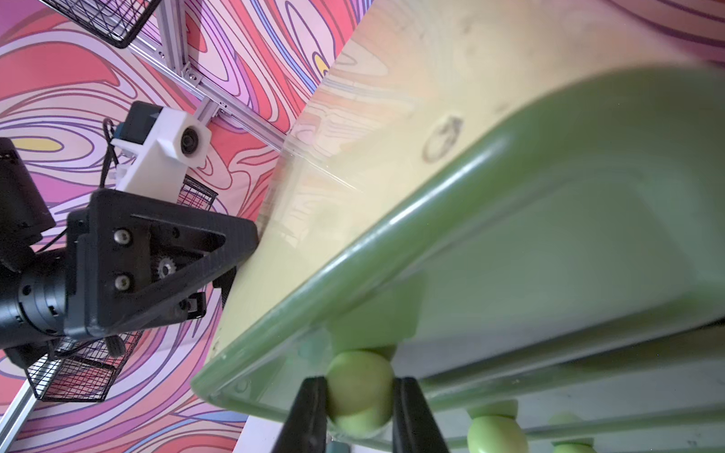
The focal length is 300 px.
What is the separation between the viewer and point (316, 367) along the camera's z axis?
0.112 metres

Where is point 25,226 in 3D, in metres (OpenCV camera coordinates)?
(-0.219, 0.000, 0.200)

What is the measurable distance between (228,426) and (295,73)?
70.3 cm

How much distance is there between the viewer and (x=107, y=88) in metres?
0.578

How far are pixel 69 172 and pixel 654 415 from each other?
786 millimetres

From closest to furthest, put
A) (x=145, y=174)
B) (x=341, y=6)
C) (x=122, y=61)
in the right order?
(x=145, y=174) → (x=341, y=6) → (x=122, y=61)

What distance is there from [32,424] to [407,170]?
83.3 centimetres

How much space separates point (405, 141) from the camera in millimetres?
70

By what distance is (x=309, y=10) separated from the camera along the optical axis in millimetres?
384

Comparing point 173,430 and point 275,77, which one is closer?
point 275,77

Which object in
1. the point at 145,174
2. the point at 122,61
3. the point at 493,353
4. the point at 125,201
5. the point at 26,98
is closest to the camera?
the point at 493,353

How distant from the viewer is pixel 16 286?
19.7 cm

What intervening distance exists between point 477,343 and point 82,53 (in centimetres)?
79.2

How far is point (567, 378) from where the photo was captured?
0.336ft

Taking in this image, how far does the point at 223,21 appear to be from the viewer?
478 millimetres

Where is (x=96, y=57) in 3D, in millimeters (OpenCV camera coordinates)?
(-496, -294, 571)

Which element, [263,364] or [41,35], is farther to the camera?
[41,35]

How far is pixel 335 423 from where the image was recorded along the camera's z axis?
91 millimetres

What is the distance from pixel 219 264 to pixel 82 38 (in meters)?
0.678

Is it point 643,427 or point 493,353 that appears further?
point 643,427

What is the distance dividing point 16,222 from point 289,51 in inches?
15.21

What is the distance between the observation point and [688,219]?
1.87 inches

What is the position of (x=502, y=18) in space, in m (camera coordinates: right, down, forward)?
(0.029, -0.041, 0.063)
